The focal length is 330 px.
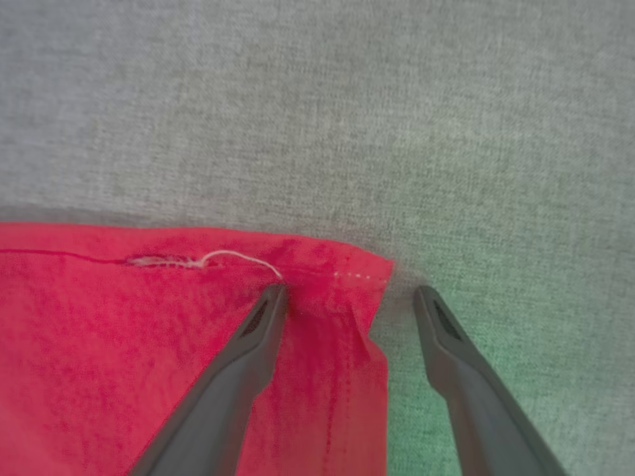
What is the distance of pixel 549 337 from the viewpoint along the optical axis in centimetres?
10.0

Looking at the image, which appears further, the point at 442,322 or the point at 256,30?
the point at 256,30

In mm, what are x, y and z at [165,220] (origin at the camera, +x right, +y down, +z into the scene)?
(-47, -5, 106)

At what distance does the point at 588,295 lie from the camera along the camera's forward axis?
10.0 centimetres

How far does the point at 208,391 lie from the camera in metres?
0.069

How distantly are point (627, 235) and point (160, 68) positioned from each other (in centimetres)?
16.3

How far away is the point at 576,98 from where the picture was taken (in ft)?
0.332

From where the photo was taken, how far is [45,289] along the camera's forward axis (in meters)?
0.104

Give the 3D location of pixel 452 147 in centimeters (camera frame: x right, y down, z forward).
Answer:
(4.4, -2.9, 10.2)

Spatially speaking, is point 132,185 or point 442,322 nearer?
point 442,322

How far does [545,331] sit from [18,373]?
0.168 metres

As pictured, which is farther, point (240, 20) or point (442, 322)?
point (240, 20)

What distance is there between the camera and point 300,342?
0.325 ft

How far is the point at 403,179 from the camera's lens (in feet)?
0.337

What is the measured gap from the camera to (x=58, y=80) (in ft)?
0.356

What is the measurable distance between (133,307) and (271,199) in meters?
0.052
